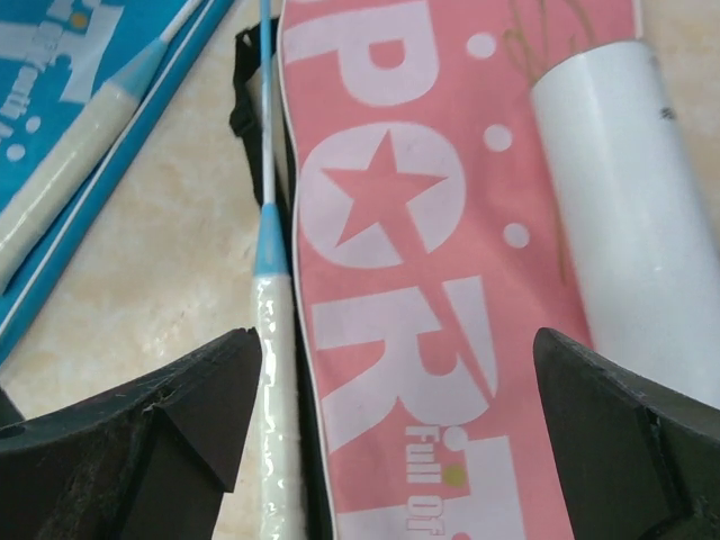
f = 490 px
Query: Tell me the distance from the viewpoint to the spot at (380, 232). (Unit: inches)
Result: 11.5 inches.
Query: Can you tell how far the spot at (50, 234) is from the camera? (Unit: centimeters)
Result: 34.8 centimeters.
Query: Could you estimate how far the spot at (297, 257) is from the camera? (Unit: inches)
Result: 11.9 inches.
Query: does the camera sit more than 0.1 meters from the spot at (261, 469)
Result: Yes.
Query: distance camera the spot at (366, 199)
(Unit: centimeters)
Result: 29.6 centimeters.
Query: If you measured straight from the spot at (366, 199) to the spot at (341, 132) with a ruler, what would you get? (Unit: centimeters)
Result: 4.8 centimeters.
